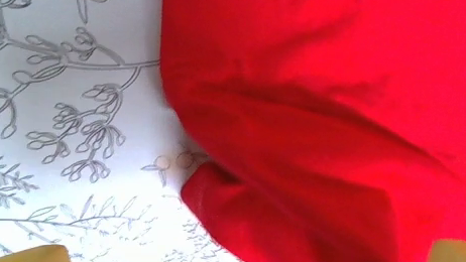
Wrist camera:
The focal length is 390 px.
Please indicate whether the robot's gripper is to the left or right of the red cloth at [362, 47] in the image.
A) right
B) left
B

Keeping the wallpaper at [50, 140] where it is, which way must the red cloth at [362, 47] be moved to reach it, right or left?
A) right
B) left
B

Pick down or up: on screen, which way is the red cloth at [362, 47] from the wallpaper at [50, 140]?
A) up
B) down
A

gripper goes 0.07 metres forward, fingertips past the wallpaper at [50, 140]?
A) Yes
B) No
A

